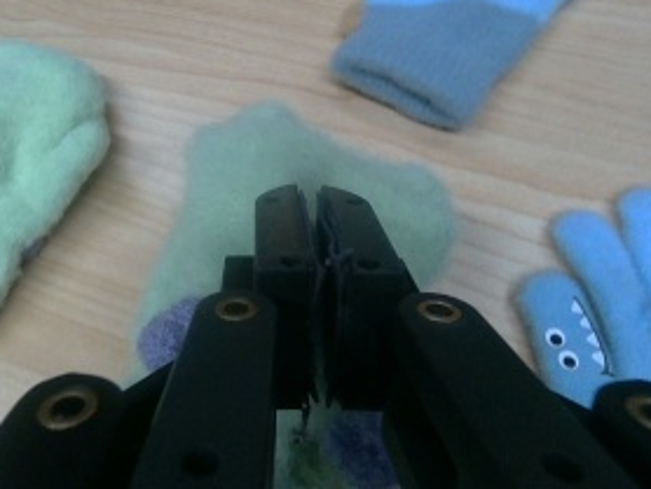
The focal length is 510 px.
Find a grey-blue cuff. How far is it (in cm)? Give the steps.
Pixel: (425, 57)
Endpoints: (363, 16), (496, 78)
Size in pixels = sqrt((496 - 363)**2 + (78 - 16)**2) = 147 px
Actual size ~ 5.8 cm
Depth = focal length * actual size / size in pixels = 510 * 5.8 / 147 = 20.1 cm
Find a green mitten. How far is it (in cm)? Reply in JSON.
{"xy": [17, 141], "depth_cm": 18.6}
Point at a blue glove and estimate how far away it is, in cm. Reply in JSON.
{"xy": [649, 319], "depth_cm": 14.9}
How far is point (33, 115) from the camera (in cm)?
18.7
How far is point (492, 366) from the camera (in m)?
0.060
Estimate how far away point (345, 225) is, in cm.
9.3
